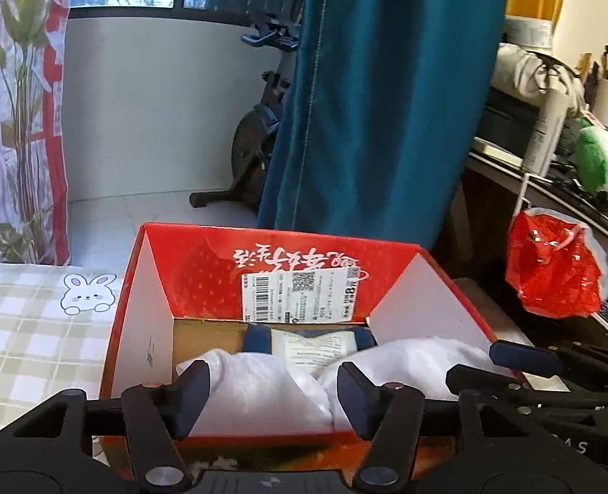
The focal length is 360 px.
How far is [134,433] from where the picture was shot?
0.066m

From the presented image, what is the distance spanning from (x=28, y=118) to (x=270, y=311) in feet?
2.211

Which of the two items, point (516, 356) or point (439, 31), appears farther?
point (439, 31)

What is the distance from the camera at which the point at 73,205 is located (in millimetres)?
1639

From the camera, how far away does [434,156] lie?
0.480 metres

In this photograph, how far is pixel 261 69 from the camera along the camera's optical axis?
179.5 cm

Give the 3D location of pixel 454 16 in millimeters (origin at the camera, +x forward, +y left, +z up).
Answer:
(369, -196, 297)

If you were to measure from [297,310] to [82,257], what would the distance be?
1255 mm

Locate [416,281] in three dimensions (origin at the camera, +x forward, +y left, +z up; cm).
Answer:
(39.1, -12.5, -3.6)

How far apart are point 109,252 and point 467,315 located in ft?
4.605

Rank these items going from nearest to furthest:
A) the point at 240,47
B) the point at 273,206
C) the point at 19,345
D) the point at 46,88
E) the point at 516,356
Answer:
the point at 516,356
the point at 19,345
the point at 273,206
the point at 46,88
the point at 240,47

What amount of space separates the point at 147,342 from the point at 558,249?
46.7cm

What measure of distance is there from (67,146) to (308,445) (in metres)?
1.912

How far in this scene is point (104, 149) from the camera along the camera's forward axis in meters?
1.640

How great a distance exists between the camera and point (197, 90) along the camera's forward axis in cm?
172.7

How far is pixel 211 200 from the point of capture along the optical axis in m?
1.888

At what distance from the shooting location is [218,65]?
170.5 cm

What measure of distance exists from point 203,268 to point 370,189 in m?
0.276

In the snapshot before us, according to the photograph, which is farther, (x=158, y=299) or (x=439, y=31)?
(x=439, y=31)

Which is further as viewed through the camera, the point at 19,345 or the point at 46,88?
the point at 46,88

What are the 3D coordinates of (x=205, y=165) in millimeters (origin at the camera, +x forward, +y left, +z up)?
(1958, 539, 466)

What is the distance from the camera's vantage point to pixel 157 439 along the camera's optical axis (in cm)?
6.5

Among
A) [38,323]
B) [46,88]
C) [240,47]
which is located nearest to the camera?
[38,323]
